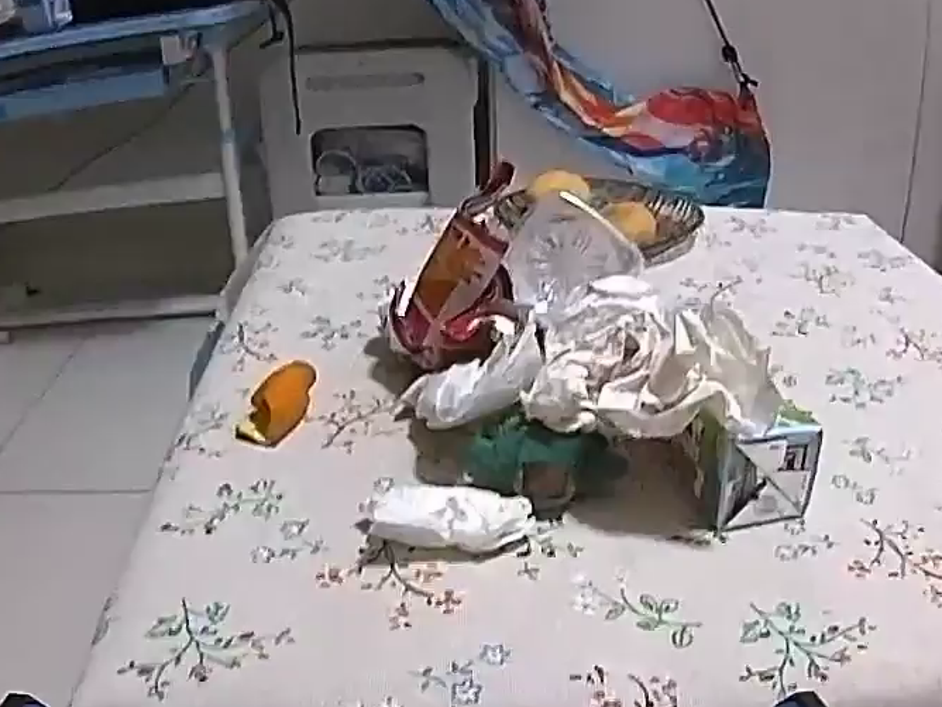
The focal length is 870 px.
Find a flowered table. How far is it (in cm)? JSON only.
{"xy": [694, 655], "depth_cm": 26.4}
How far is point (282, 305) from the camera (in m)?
0.519
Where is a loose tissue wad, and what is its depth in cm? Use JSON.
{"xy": [446, 517], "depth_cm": 31.1}
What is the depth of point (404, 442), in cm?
38.7
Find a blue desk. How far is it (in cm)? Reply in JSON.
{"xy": [45, 85], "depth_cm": 111.7}
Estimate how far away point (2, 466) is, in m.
1.187
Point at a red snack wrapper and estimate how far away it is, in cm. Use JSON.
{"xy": [453, 284], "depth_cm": 38.7}
